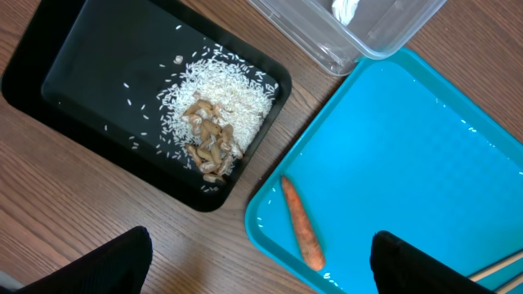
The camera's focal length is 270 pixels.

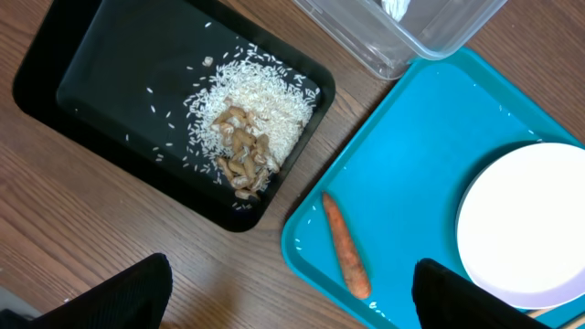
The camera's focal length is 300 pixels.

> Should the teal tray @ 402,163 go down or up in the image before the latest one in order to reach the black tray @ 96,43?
up
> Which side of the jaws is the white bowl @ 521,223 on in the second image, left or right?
right
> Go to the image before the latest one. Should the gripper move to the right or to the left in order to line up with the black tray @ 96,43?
left
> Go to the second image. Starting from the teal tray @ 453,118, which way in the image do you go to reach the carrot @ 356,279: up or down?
down
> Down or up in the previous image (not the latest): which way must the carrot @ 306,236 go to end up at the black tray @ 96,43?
up
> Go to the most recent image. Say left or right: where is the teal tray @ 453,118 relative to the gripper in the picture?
right
